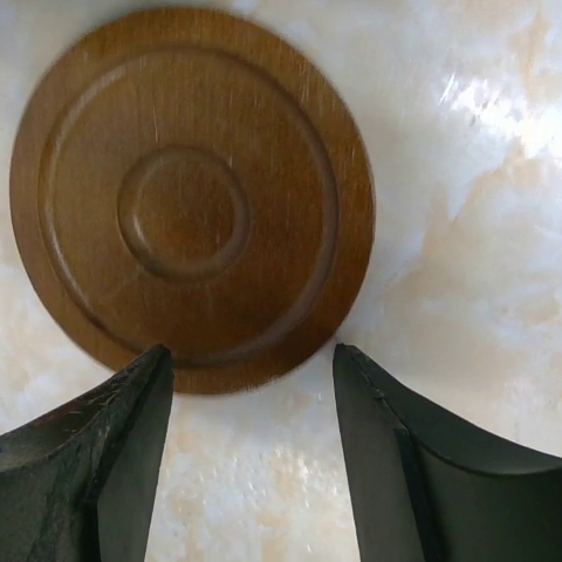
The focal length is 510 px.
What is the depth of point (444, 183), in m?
0.134
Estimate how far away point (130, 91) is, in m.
0.144
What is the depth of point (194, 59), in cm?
13.8
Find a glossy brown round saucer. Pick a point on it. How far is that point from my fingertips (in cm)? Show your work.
Where the fingertips would meet: pixel (256, 354), depth ≈ 14.9 cm
Glossy brown round saucer: pixel (191, 186), depth ≈ 14.8 cm
Ahead = object depth − fingertip depth = 14.8 − 14.9 = -0.1 cm
Right of the fingertips ≈ -1.9 cm
Down from the fingertips ≈ -4.9 cm
Straight-line distance = √(ahead² + right² + down²) = √((-0.1)² + (-1.9)² + (-4.9)²) = 5.3 cm
